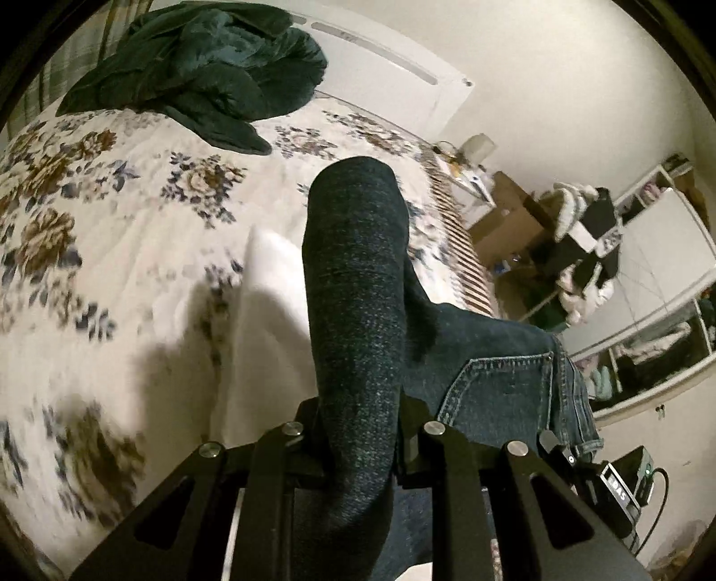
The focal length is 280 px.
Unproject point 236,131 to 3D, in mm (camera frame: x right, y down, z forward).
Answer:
(-324, -454, 573)

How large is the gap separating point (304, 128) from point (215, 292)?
680 millimetres

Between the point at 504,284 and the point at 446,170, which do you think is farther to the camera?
the point at 504,284

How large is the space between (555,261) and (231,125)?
1720 millimetres

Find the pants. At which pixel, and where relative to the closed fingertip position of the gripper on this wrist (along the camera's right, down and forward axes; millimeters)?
[358,291], offset (0, -39, -40)

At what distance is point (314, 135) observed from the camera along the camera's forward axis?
30.73 inches

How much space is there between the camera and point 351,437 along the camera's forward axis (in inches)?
2.80

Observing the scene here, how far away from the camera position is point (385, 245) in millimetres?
102

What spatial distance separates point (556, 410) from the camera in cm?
18.5

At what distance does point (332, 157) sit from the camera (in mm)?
757

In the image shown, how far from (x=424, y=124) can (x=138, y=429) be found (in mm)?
1641

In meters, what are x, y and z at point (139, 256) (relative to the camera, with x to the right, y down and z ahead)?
(-0.363, -0.076, 0.344)

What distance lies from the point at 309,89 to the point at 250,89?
386mm

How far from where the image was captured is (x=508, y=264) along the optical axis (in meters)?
1.750

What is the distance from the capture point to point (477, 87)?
41.64 inches

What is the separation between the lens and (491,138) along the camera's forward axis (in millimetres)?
1356

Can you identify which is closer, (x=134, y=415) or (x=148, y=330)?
(x=134, y=415)

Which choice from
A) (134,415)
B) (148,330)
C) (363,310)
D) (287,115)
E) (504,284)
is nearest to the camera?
(363,310)
